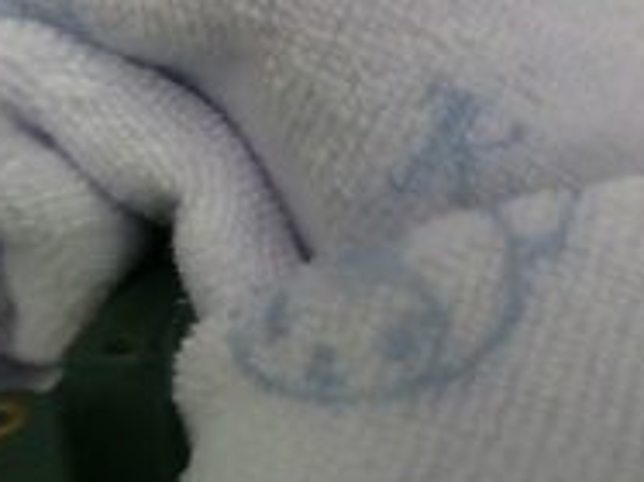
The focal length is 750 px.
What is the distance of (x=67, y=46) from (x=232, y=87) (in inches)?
0.69

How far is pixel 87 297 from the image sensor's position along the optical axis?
0.288 ft

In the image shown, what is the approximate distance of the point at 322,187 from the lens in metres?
0.074

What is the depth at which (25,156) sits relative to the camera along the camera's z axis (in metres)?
0.080

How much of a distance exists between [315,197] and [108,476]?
34 millimetres

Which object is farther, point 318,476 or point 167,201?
point 167,201

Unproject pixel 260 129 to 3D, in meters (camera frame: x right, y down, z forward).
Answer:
(-0.006, -0.011, 0.076)

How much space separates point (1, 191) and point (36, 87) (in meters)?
0.011

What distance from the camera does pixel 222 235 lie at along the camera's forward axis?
0.080 m

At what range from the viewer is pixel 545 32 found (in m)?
0.068

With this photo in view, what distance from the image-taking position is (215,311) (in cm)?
8.1

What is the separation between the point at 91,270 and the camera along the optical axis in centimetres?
8.6

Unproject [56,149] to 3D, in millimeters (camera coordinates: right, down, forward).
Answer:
(-27, -10, 82)

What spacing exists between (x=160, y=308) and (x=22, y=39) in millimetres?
31

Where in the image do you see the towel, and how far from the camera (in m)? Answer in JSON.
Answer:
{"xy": [504, 376], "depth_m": 0.057}

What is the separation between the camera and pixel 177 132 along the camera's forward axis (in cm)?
7.9
